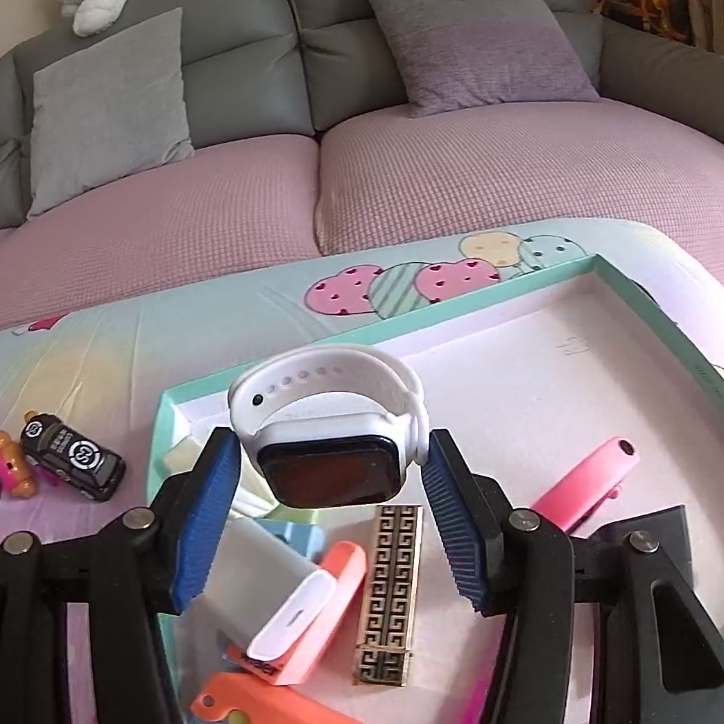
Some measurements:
1. Farther one, the gold-and-black patterned bar at (x=388, y=592) or the white smartwatch at (x=333, y=433)? Return JSON.
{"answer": "gold-and-black patterned bar"}
2. Give your best guess for how wide the white smartwatch at (x=333, y=433) is. [m] Return JSON.
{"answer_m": 0.052}
3. What distance is the white-and-salmon case at (x=312, y=613) from the camera at? [m] Return JSON.
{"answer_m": 0.129}
